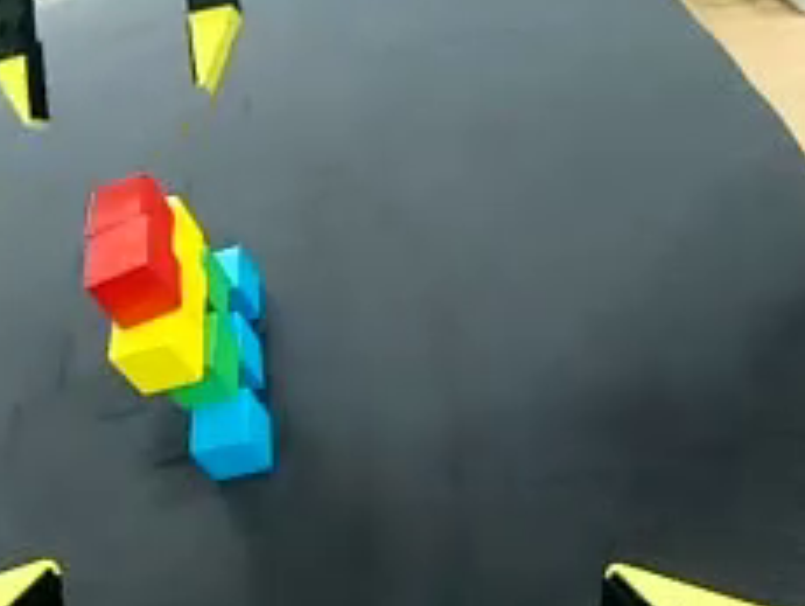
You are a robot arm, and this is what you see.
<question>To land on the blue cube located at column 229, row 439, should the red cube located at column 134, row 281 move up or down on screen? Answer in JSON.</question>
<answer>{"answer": "down"}</answer>
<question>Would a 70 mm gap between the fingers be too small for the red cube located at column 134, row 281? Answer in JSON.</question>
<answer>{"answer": false}</answer>
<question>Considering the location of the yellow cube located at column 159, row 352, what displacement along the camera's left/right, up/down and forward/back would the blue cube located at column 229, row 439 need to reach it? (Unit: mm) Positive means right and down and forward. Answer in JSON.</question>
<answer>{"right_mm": -25, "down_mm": -42, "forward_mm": -30}</answer>
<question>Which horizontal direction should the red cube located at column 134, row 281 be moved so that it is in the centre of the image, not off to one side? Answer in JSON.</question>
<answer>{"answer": "right"}</answer>
